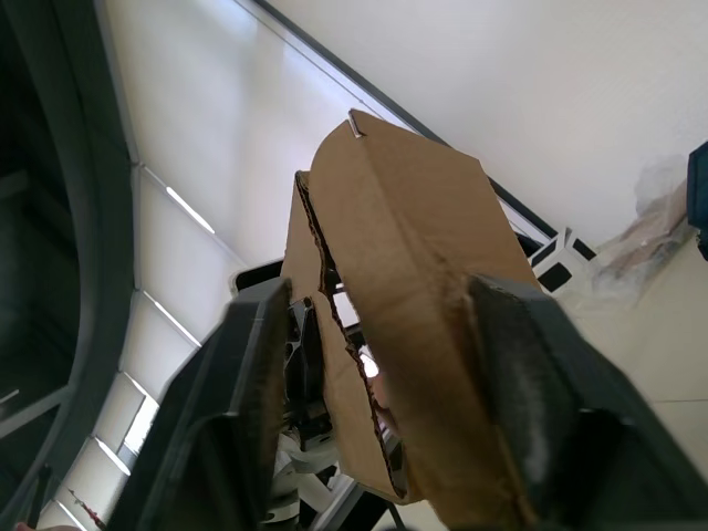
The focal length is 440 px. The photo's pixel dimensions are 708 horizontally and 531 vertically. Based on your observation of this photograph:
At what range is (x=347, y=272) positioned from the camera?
0.105 meters

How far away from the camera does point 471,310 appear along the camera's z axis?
92 millimetres

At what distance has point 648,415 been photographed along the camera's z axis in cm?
6.5

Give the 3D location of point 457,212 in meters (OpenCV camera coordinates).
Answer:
(0.028, -0.013, 0.116)

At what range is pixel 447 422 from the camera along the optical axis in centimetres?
8.7

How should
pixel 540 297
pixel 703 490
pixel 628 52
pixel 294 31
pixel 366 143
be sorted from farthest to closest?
1. pixel 294 31
2. pixel 628 52
3. pixel 366 143
4. pixel 540 297
5. pixel 703 490

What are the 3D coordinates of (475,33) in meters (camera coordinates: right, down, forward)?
(0.245, -0.454, 0.856)

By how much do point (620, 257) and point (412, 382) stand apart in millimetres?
660

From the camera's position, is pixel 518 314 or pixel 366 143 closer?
pixel 518 314

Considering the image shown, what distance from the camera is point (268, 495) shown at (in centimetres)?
7.9

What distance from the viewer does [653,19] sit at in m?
0.669

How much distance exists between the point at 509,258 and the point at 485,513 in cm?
7.0

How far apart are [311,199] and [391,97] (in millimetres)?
1047

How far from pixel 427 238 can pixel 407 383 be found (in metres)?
0.032

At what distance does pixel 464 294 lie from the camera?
9.5 centimetres

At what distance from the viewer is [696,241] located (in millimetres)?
528

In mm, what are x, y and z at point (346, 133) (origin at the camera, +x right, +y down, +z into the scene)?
(-1, -33, 110)

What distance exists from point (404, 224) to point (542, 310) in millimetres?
36

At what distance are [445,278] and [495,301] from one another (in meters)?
0.015

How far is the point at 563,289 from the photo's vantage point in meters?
0.791

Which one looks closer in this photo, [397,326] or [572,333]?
[572,333]

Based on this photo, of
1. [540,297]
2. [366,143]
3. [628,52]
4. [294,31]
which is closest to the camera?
[540,297]

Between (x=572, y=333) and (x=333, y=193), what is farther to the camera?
(x=333, y=193)
